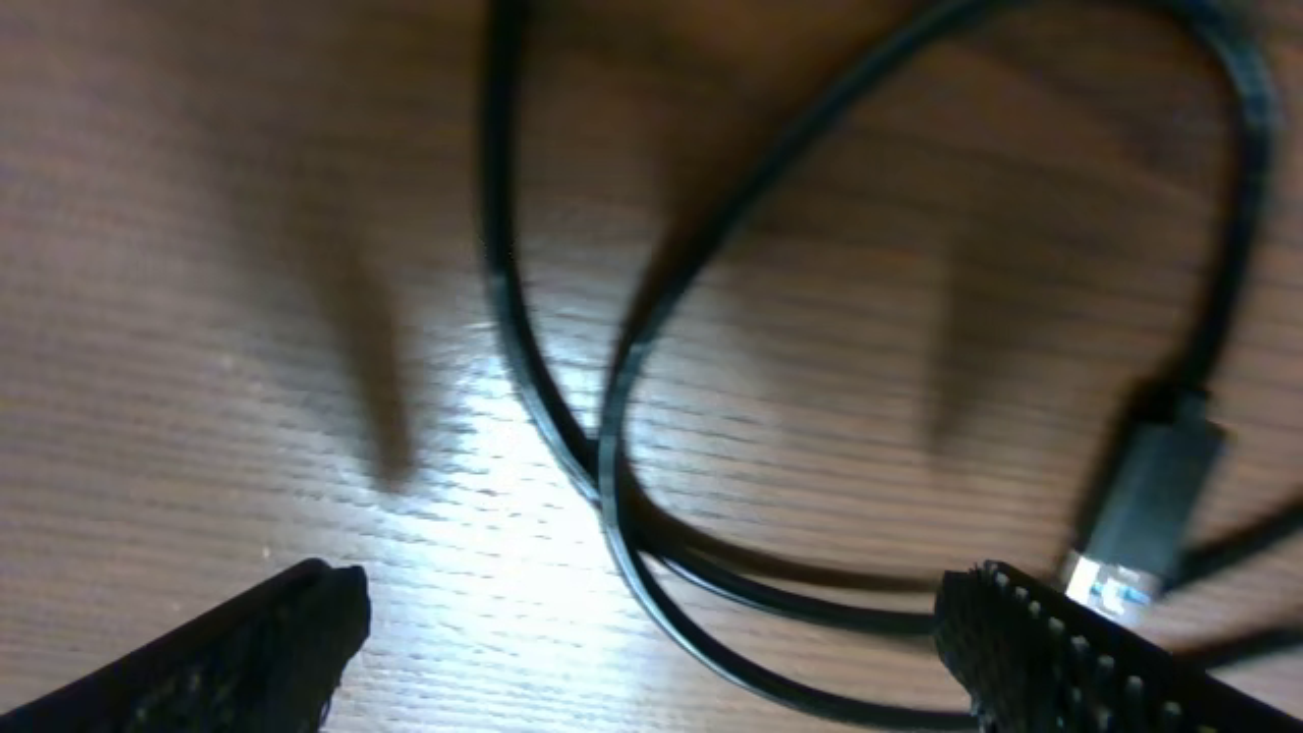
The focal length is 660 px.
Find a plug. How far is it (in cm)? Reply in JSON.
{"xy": [1151, 499], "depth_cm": 11.1}
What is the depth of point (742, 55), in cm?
8.5
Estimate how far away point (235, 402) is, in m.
0.101
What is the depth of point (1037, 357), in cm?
10.6
